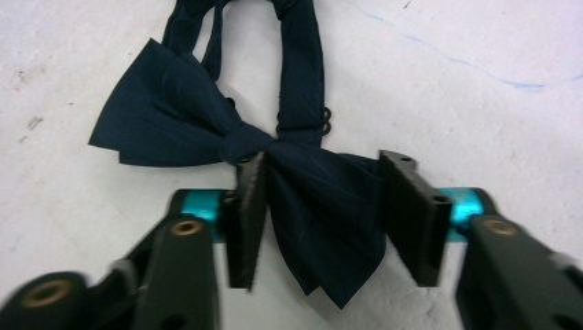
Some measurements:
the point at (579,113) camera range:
11 centimetres
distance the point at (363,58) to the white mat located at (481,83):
5 centimetres
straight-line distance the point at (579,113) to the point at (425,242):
9 centimetres
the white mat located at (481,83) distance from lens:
12 centimetres
